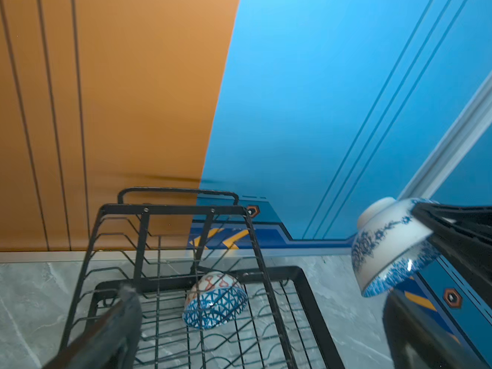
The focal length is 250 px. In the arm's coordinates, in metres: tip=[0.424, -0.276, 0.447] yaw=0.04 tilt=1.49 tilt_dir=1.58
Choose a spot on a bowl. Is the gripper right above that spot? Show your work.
Bowl: at (217, 300)
Spot straight below the gripper: below the image
Gap right in the image ≈ 0.035 m
Gap up in the image ≈ 0.198 m
Image right, in the arm's axes = (cos(yaw), sin(yaw)) = (cos(0.04), sin(0.04)) = (0.999, 0.040)
Image up, in the arm's axes = (-sin(yaw), cos(yaw)) = (-0.040, 0.999)
Move = gap right × image right + gap up × image up = 0.035 × (0.999, 0.040) + 0.198 × (-0.040, 0.999) = (0.027, 0.199) m
New position = tip + move = (0.424, -0.276) + (0.027, 0.199) = (0.451, -0.077) m
Distance to move = √(0.027² + 0.199²) = 0.201 m
Lined up (within 0.02 m)? 0.201 ≥ 0.02, so no
